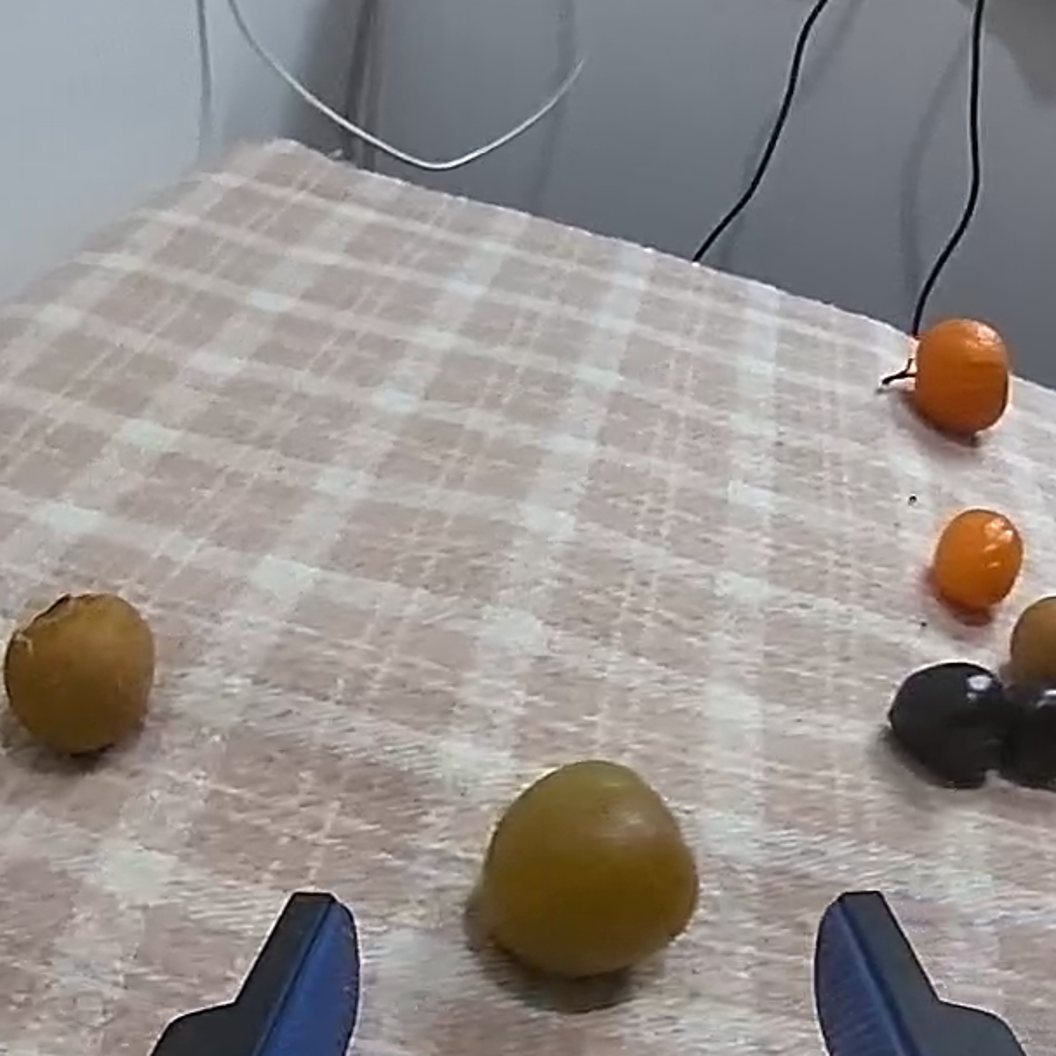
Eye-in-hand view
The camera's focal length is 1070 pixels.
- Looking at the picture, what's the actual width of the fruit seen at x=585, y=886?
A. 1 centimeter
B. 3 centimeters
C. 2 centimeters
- B
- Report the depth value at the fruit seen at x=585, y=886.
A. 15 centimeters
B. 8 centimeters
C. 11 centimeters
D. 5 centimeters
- A
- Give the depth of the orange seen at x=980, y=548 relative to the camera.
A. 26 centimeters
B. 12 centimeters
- A
